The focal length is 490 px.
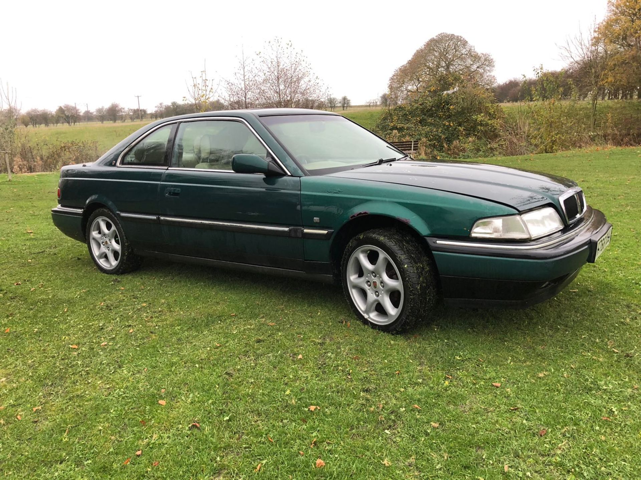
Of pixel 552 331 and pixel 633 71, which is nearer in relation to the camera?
pixel 552 331

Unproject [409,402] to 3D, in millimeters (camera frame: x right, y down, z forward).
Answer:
(469, 853, 2551)

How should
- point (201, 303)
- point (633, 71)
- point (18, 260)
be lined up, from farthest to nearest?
point (633, 71) > point (18, 260) > point (201, 303)

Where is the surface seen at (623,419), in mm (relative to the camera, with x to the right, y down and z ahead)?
(1440, 853, 2305)

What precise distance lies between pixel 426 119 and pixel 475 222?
68.9 ft

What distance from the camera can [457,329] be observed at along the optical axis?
132 inches

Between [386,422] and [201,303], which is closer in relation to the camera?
[386,422]

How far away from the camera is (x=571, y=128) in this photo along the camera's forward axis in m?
19.2

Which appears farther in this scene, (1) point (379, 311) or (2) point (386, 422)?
(1) point (379, 311)

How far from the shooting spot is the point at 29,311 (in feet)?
13.3

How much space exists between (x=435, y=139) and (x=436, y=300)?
64.4ft

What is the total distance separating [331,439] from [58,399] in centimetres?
159

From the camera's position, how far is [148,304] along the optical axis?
4.15 meters

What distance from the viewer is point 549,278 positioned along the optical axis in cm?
283

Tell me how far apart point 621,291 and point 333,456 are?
9.69 feet

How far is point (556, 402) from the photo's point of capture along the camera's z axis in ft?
8.11

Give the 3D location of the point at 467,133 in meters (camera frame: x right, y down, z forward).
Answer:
(6.59, -4.78, 21.81)

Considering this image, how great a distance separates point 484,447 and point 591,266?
3045mm

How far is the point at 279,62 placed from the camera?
1786cm

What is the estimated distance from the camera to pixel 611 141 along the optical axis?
66.1 feet

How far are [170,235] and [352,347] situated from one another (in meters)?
2.17

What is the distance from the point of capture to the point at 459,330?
11.0 feet

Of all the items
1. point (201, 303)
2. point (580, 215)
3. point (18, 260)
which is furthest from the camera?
point (18, 260)
